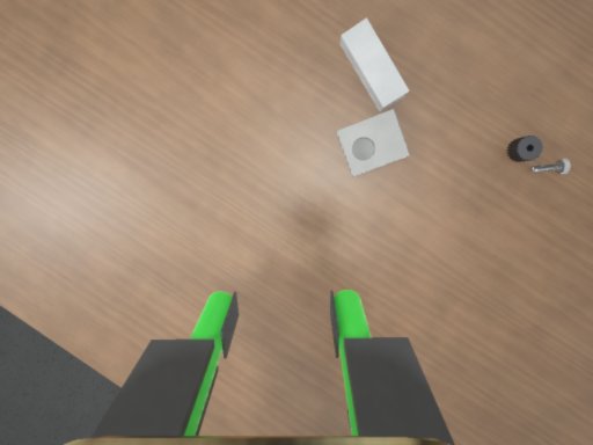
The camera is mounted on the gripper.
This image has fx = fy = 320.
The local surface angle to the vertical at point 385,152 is 90°.
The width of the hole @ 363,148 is 3.1 centimeters.
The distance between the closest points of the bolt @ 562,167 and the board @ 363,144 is 15.7 centimeters.
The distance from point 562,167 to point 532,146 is 5.0 centimeters.
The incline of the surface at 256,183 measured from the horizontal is 0°.
